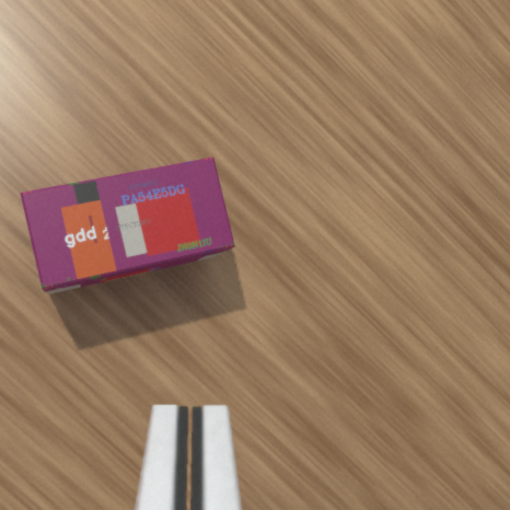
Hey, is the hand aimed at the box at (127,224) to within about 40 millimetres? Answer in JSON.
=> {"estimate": true}
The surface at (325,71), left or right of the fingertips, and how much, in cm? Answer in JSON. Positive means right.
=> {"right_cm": 5.7}
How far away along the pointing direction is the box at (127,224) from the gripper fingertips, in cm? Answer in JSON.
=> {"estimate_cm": 9.1}
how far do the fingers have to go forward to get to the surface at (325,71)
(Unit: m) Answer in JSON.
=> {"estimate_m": 0.184}
